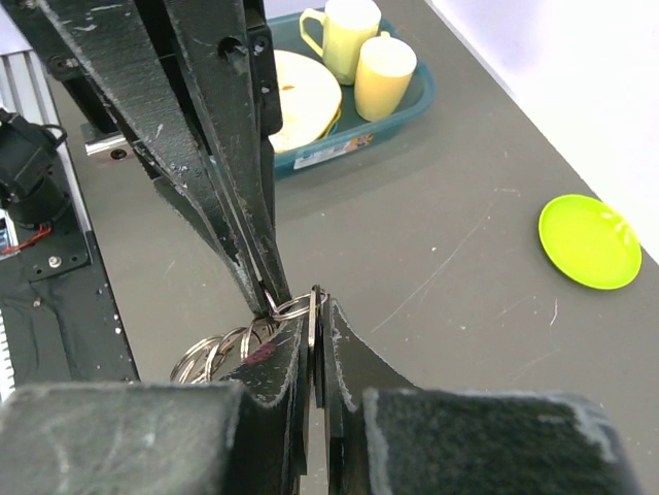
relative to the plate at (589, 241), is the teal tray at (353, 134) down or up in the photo up
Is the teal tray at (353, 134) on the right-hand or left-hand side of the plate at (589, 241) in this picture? left
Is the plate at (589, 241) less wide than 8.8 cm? no
